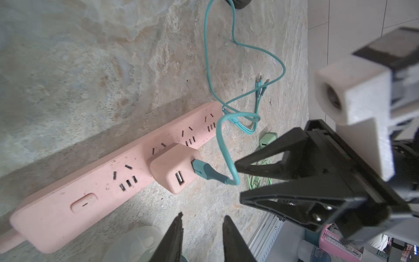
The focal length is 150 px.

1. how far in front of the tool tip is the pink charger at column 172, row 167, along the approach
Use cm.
4.2
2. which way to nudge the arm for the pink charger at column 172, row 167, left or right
left
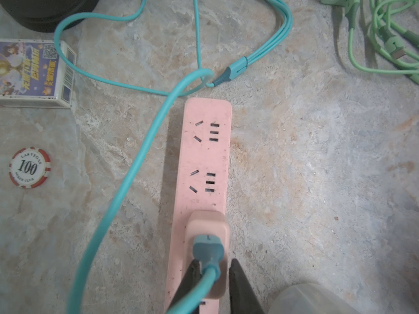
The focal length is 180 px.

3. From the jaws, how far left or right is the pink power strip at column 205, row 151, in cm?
left 0.9
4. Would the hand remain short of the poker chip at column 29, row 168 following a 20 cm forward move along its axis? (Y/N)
N
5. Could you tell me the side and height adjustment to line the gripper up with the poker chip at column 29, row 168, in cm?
left 17.8, up 1.0
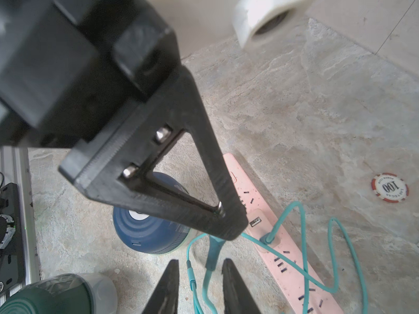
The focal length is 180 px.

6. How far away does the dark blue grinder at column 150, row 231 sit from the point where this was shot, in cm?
17.6
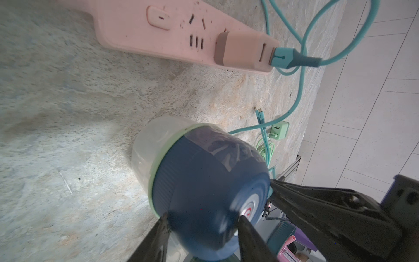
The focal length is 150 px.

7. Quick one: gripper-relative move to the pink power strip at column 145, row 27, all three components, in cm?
left 3.9, up 10.6, forward 5.8
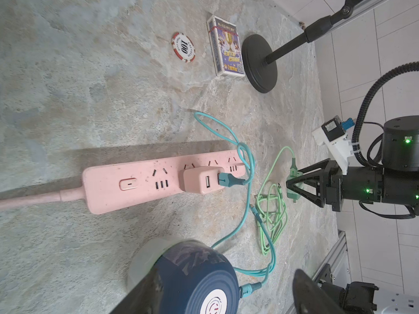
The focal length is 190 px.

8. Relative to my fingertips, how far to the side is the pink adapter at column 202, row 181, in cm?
left 2.7
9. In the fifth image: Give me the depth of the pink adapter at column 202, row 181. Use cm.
20.6
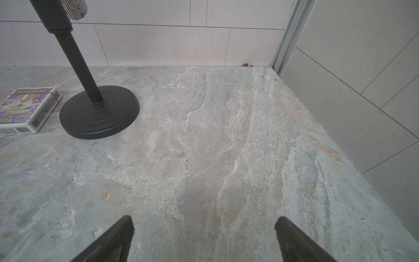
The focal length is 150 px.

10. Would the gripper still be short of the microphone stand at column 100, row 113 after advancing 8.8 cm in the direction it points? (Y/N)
Y
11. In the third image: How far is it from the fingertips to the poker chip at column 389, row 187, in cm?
30.8
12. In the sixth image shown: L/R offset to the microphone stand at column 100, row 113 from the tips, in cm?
left 17.0
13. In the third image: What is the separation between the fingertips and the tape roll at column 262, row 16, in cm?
12.5
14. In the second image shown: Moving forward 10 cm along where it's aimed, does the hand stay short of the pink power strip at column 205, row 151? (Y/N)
N
